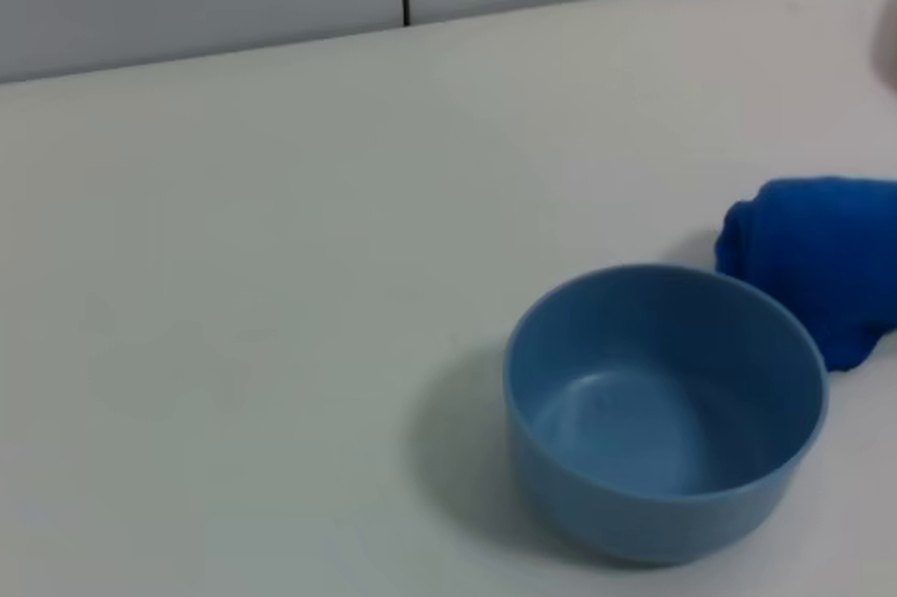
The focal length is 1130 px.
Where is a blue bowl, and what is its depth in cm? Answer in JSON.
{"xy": [667, 411], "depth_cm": 46.0}
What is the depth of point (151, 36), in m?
0.668
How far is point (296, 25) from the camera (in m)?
0.676
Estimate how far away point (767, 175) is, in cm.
56.9
